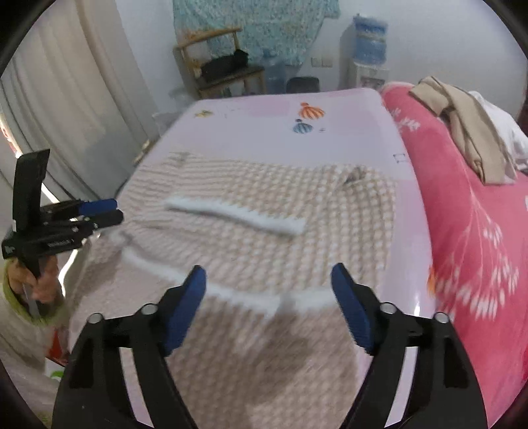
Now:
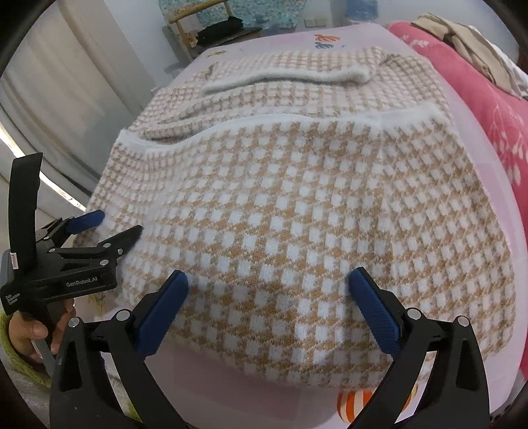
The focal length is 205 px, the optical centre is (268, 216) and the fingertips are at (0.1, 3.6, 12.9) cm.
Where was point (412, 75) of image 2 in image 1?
[365, 211]
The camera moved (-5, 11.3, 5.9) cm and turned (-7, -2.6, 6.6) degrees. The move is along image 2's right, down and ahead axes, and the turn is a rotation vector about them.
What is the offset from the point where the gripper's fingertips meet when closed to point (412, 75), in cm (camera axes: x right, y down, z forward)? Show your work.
Same point in image 1: (365, 211)
Lens distortion: too large to triangulate
Estimated depth: about 14.1 cm
Right of the camera: about 16.0 cm
Down from the camera: about -15.6 cm
Offset = (right, down, depth) - fingertips = (16.0, -15.6, 14.1) - (0.1, 3.6, 12.9) = (15.9, -19.2, 1.2) cm
Between the fingers? no
